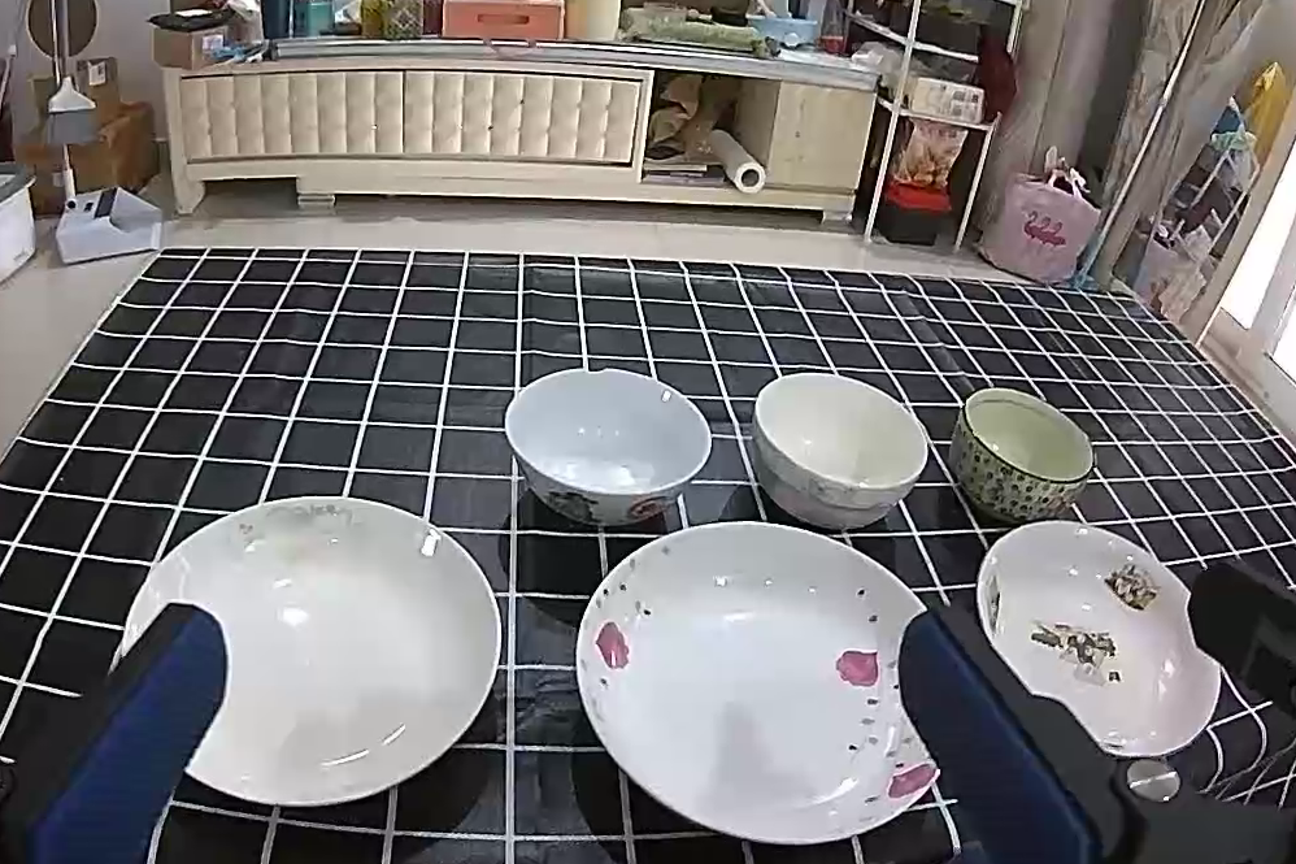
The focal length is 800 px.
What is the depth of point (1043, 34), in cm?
164.8
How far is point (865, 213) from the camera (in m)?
1.969
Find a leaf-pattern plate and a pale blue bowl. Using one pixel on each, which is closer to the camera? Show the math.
Leaf-pattern plate: at (1096, 639), depth ~ 37.4 cm
Pale blue bowl: at (607, 444), depth ~ 47.7 cm
Depths: 37.4 < 47.7
Closer: leaf-pattern plate
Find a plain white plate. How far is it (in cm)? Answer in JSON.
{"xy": [318, 646], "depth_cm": 35.3}
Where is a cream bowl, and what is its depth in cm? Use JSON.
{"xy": [836, 447], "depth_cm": 49.6}
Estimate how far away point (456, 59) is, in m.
1.645
